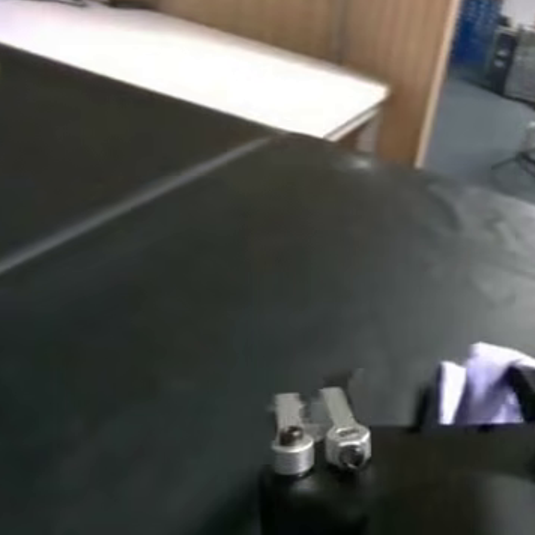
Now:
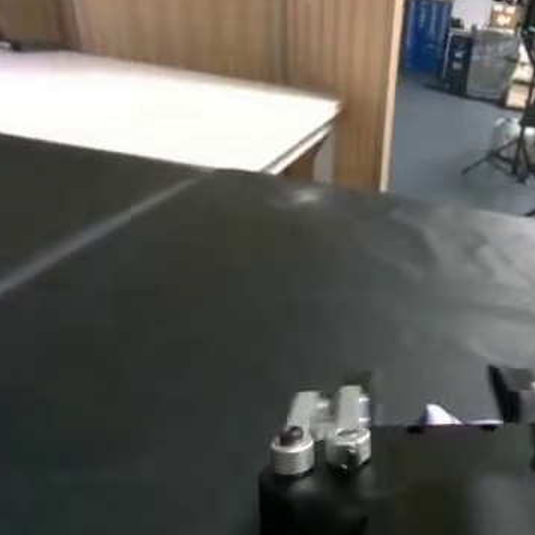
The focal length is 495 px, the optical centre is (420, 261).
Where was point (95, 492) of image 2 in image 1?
[230, 325]
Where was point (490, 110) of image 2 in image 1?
[526, 112]
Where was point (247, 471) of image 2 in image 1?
[323, 332]
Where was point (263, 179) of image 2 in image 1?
[326, 145]
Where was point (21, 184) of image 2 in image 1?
[140, 123]
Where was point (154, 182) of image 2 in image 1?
[235, 137]
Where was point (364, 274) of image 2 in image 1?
[405, 227]
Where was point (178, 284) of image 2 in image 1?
[267, 213]
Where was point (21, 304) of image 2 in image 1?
[160, 210]
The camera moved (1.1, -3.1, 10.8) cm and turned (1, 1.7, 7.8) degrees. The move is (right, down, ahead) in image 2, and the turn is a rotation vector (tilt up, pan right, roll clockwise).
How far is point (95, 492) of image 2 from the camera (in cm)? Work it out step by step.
Same point in image 1: (230, 325)
Lens distortion: small
Corrected for the turn = (230, 325) rotated by (-1, -1.7, -7.8) degrees = (224, 361)
Shift in y = 361 − 492 = -131 px
Pixels from centre = 361 − 261 = 100 px
Depth = (focal length × move down − pixels from centre × move ahead) ÷ shift = (495 × (-3.1) − 100 × 10.8) ÷ (-131) = (-1534.5 − 1080) ÷ (-131) = -2614.5 ÷ (-131) = 20.0 cm
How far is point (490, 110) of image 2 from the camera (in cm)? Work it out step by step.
Same point in image 1: (526, 112)
Lens distortion: small
Corrected for the turn = (526, 112) rotated by (-1, -1.7, -7.8) degrees = (490, 110)
Shift in x = 490 − 490 = 0 px, too small to triangulate
Depth ≈ 552.9 cm
